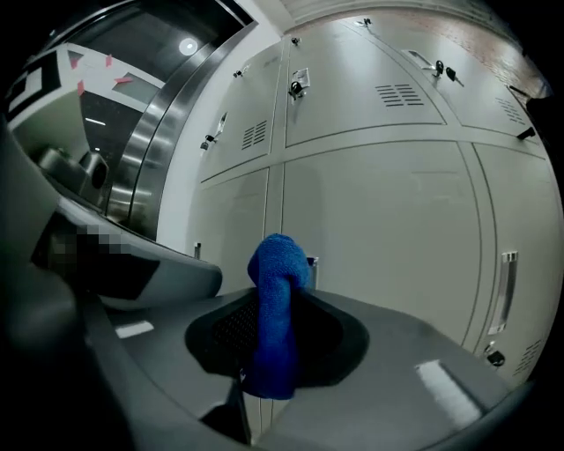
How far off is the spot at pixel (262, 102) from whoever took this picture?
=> about 28.0 centimeters
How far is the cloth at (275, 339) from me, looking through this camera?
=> about 7.2 centimeters
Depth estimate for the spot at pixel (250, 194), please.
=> about 23.8 centimeters
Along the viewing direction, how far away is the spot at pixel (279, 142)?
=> about 22.2 centimeters
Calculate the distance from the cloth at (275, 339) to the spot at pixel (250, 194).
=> about 21.8 centimeters
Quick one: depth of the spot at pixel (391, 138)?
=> about 12.7 centimeters
